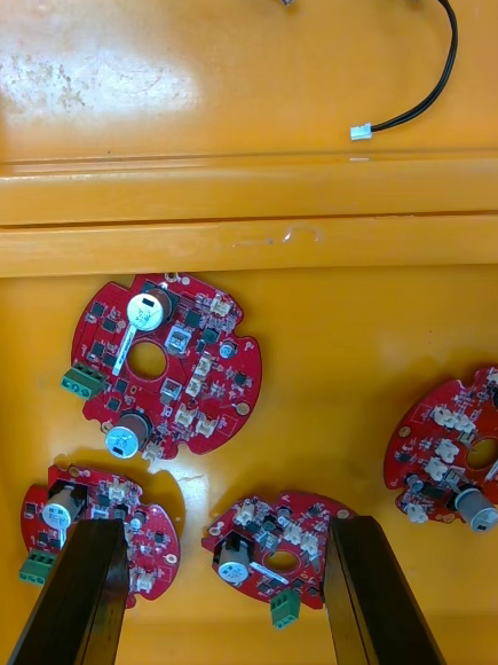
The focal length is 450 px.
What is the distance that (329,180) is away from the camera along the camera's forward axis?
0.13 meters

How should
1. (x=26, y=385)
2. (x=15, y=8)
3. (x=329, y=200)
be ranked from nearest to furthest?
(x=329, y=200) < (x=15, y=8) < (x=26, y=385)

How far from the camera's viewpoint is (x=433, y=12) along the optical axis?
0.17 metres

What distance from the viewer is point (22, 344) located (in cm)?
21.3

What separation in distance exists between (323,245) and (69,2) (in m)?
0.14

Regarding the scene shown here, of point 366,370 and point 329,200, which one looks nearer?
point 329,200

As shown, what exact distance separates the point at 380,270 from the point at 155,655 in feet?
0.90

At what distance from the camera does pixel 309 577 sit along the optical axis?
258 millimetres

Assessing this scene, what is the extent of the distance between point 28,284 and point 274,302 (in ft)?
0.37

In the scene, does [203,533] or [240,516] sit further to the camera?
[203,533]

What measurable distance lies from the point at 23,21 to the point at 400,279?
0.19 m

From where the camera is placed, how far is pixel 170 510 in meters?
0.25

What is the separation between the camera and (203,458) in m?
0.24

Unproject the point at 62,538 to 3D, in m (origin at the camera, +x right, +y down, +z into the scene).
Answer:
(-0.102, 0.112, 0.243)

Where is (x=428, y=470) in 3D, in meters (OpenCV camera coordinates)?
(0.089, 0.068, 0.228)

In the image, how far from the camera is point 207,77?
0.18 metres

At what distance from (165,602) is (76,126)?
0.27 metres

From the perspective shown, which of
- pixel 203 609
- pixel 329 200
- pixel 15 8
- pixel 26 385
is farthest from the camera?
pixel 203 609

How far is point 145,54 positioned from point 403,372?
0.598 feet

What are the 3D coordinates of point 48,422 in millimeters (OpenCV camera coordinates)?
(-103, 46, 227)

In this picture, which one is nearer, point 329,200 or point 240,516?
point 329,200

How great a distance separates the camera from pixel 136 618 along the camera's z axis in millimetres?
276

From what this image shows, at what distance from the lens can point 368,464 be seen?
9.55 inches
